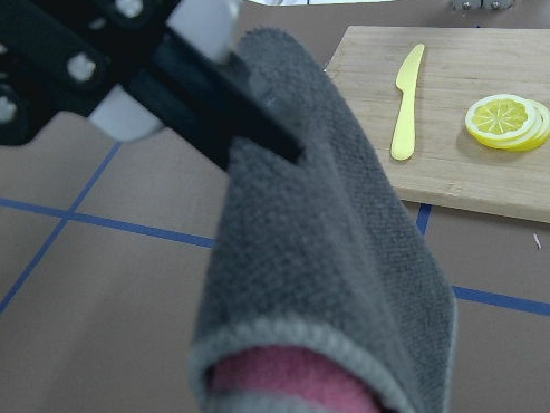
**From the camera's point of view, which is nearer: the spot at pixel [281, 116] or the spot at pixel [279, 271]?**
The spot at pixel [279, 271] is in front.

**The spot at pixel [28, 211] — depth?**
Roughly 64.3 cm from the viewpoint.

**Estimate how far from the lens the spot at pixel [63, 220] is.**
61.3 cm.

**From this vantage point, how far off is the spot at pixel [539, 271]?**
39.5 cm or so.

